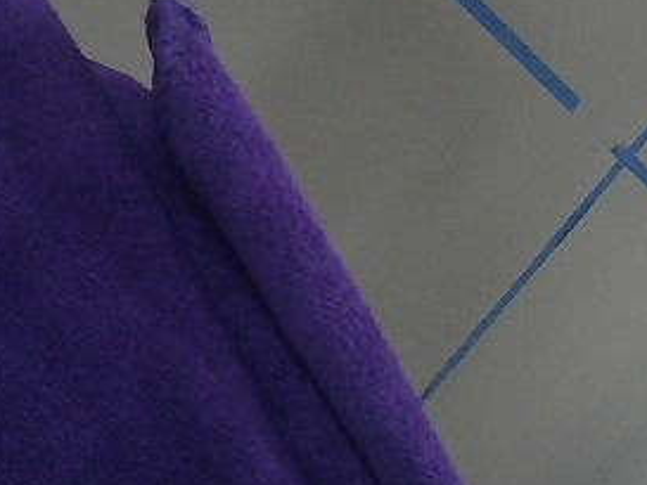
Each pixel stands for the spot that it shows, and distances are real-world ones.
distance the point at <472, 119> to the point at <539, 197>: 92 millimeters
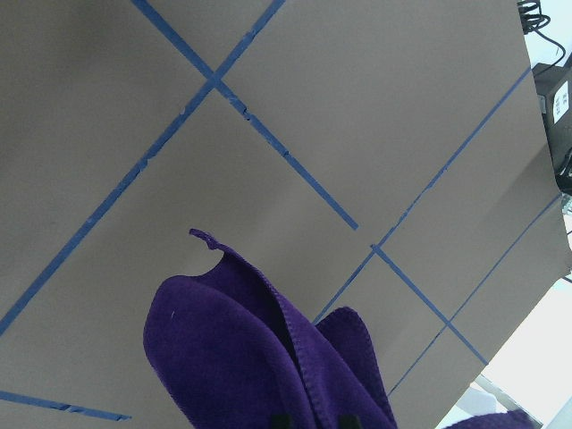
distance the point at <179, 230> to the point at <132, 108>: 142 millimeters
